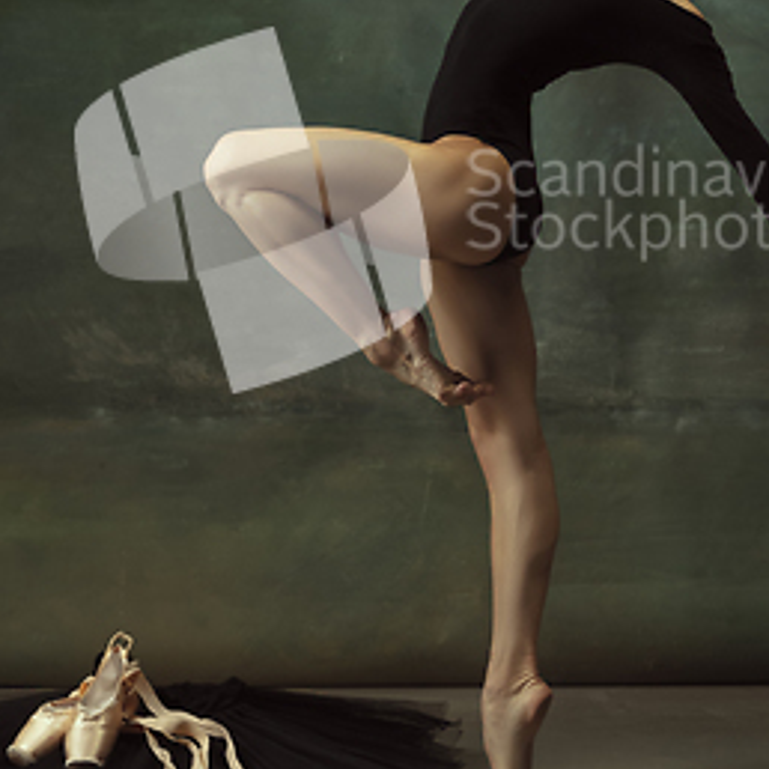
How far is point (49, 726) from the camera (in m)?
3.182
